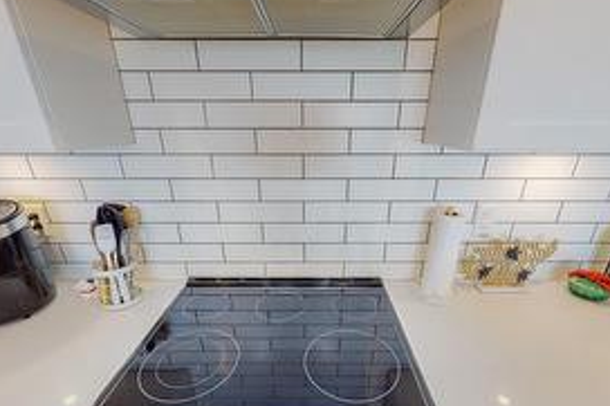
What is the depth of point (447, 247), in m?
1.05
